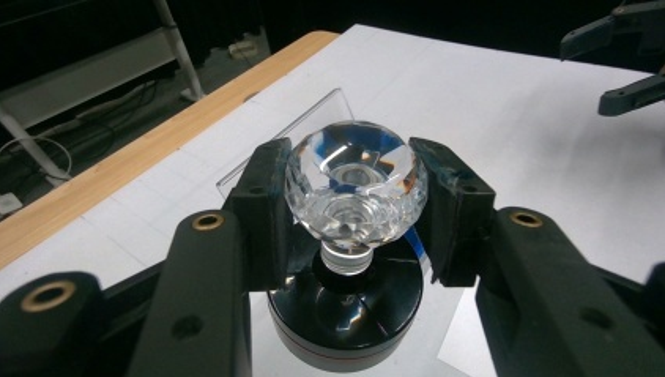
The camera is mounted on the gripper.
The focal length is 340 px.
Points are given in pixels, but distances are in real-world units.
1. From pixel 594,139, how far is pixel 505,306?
I get 0.383 m.
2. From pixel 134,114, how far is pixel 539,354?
I get 2.030 m.
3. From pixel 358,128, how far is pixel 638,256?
I get 0.286 m.
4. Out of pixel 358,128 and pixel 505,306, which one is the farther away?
Pixel 358,128, I'd say.
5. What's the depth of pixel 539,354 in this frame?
That's 0.055 m.
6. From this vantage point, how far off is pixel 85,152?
Maybe 1.546 m.
